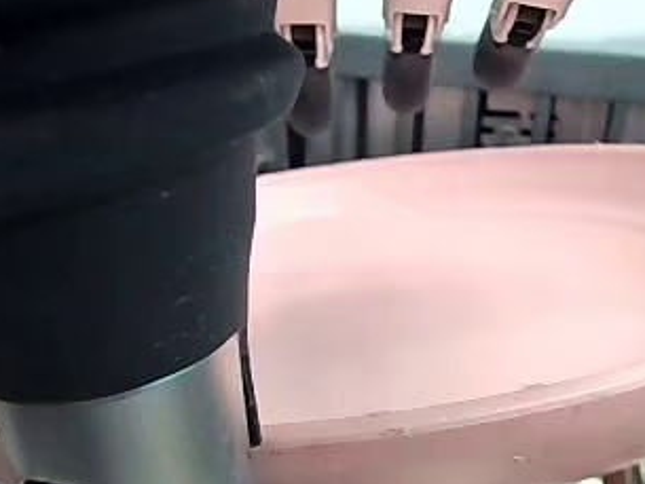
**Question:** What's the distance between the surface at (x=371, y=195) and the surface at (x=586, y=392)?
(A) 101 millimetres (B) 398 millimetres (C) 201 millimetres (D) 51 millimetres
**Answer:** C

**Question:** What's the range from the camera to the surface at (x=371, y=195)?
(A) 274 millimetres (B) 30 millimetres (C) 131 millimetres (D) 63 millimetres
**Answer:** A

**Question:** What's the length of the vector from the surface at (x=70, y=267) to the surface at (x=409, y=341)?
(A) 156 millimetres (B) 279 millimetres (C) 87 millimetres
**Answer:** A

**Question:** Can you tell me whether the surface at (x=586, y=392) or the surface at (x=138, y=32) is closer to the camera?
(A) the surface at (x=138, y=32) (B) the surface at (x=586, y=392)
**Answer:** A

**Question:** Tell me the distance from the viewpoint to the surface at (x=70, y=267).
(A) 33 millimetres (B) 52 millimetres
**Answer:** B

**Question:** Compute the depth of the surface at (x=409, y=341) in camera coordinates.
(A) 122 millimetres (B) 321 millimetres (C) 75 millimetres (D) 198 millimetres
**Answer:** D

**Question:** So how far away from us is the surface at (x=409, y=81) in this picture?
(A) 307 millimetres (B) 182 millimetres (C) 108 millimetres
**Answer:** B

